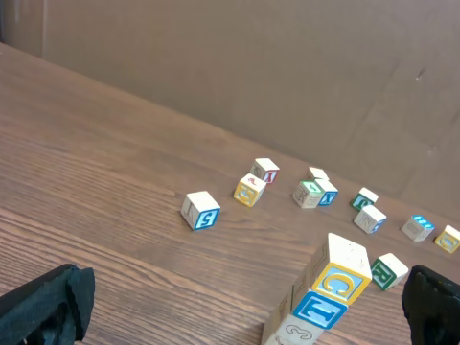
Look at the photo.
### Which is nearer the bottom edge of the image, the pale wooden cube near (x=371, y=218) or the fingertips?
the fingertips

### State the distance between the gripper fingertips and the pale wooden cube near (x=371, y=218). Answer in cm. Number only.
43.0

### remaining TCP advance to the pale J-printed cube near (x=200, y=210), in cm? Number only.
21.5

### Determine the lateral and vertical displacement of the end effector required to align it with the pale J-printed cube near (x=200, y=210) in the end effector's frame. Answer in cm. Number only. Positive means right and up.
-3.9, -11.3

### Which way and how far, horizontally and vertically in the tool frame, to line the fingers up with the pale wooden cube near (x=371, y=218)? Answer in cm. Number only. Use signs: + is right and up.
20.4, -19.8

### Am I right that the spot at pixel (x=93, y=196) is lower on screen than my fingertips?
no

